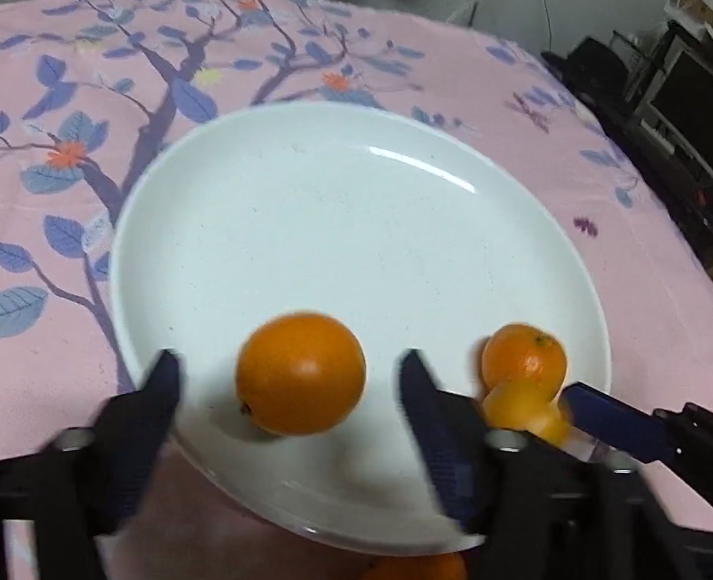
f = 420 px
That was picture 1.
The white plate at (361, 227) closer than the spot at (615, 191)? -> yes
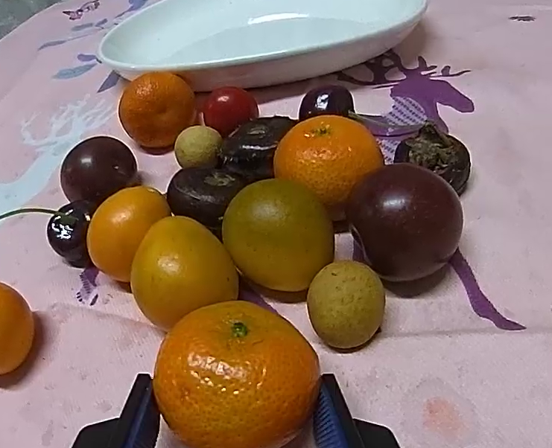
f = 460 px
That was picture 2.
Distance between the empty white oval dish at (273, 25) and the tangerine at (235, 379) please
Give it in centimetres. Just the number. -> 33.8
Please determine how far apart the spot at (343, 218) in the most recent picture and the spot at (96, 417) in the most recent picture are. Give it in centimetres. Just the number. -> 11.7
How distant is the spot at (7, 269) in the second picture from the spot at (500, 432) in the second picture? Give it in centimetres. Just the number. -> 22.1
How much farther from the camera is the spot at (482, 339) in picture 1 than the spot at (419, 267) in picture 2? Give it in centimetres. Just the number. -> 6.8
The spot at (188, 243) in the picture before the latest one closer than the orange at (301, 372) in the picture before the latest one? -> no
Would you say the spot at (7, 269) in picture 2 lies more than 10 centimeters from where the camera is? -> yes
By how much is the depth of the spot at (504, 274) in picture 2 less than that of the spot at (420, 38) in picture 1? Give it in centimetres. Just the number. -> 32.0
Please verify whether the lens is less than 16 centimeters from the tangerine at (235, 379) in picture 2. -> yes
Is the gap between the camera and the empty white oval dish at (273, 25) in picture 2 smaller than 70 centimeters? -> yes
